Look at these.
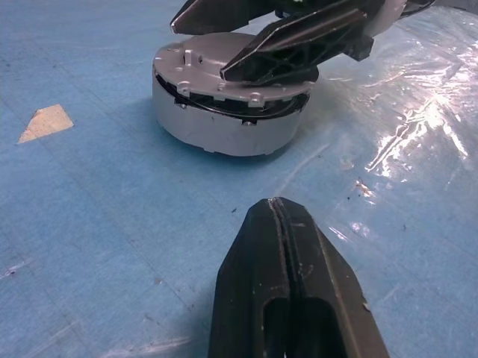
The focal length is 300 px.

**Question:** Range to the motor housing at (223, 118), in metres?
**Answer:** 0.140 meters

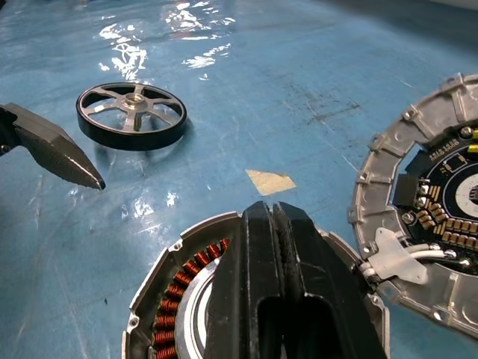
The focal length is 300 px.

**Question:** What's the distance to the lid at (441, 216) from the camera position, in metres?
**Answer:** 0.103 meters

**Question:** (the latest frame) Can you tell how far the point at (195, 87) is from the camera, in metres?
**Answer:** 0.308 meters

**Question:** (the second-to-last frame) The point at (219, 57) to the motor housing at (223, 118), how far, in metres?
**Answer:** 0.033 meters

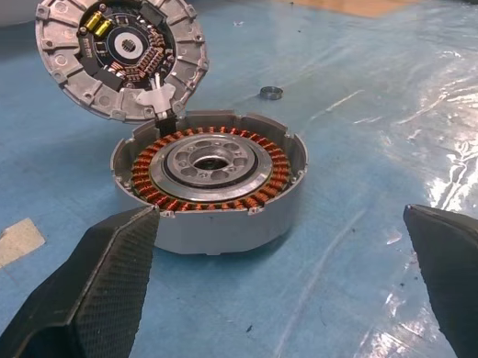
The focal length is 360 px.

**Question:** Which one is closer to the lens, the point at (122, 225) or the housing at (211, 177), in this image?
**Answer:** the point at (122, 225)

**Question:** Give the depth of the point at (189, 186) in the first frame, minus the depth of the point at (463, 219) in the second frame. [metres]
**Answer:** 0.052 meters

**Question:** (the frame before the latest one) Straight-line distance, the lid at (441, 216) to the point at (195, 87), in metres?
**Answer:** 0.260 meters

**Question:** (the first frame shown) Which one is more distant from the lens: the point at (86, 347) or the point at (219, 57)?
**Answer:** the point at (219, 57)

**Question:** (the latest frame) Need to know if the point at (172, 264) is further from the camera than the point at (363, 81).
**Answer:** no

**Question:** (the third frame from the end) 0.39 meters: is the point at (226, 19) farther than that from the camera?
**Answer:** no

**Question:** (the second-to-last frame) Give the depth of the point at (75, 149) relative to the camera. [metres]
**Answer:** 0.140 meters

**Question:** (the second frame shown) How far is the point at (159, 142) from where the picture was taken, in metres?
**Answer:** 0.222 meters

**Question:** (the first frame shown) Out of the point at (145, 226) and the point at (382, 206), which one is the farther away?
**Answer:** the point at (382, 206)

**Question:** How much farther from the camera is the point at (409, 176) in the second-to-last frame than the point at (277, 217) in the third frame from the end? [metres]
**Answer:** 0.035 meters

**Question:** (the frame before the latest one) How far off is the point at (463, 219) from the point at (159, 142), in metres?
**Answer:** 0.187 meters

